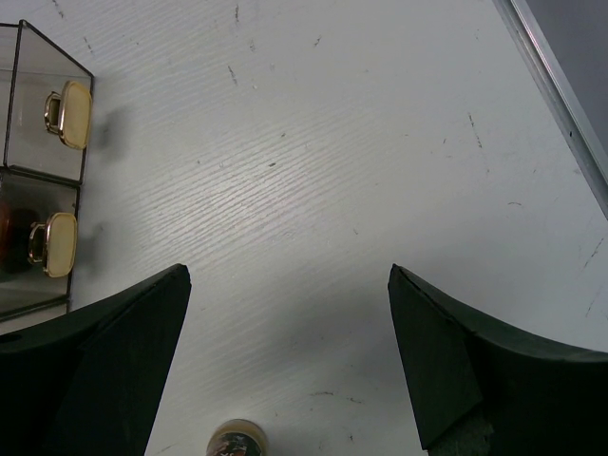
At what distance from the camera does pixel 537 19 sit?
0.892 feet

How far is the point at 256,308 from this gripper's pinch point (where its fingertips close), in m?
0.115

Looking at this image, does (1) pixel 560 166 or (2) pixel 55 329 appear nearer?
(2) pixel 55 329

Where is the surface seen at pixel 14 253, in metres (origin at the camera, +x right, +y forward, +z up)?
(-0.161, 0.205, -0.011)

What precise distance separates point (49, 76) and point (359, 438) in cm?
30.1

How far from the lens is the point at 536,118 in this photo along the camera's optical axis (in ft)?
0.843

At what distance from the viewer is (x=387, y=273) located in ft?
0.840

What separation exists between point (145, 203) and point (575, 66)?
0.325 m

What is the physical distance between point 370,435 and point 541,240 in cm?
18.0

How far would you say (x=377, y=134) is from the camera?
0.257m

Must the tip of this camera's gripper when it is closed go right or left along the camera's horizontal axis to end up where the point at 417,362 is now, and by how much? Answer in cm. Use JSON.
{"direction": "right", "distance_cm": 4.1}

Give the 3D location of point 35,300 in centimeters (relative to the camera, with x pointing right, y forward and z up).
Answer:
(-16.3, 22.3, -4.1)

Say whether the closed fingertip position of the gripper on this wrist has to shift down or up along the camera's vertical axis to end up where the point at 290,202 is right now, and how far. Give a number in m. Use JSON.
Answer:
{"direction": "up", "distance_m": 0.038}

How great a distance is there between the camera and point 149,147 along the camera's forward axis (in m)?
0.257

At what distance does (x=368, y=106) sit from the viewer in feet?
0.844

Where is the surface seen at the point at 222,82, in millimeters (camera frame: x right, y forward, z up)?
(-57, 257, 105)

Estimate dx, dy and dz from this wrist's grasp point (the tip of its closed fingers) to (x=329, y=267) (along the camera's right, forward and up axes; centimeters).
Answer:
(2.3, 10.7, -0.7)

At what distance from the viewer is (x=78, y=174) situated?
0.821 ft

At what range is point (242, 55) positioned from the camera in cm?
25.8

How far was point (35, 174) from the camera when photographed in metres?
0.210

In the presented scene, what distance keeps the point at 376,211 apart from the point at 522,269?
109mm

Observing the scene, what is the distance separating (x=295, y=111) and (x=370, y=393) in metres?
0.201

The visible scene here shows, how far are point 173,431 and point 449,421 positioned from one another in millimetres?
226

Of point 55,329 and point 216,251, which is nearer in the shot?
point 55,329

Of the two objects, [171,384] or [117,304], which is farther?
[171,384]
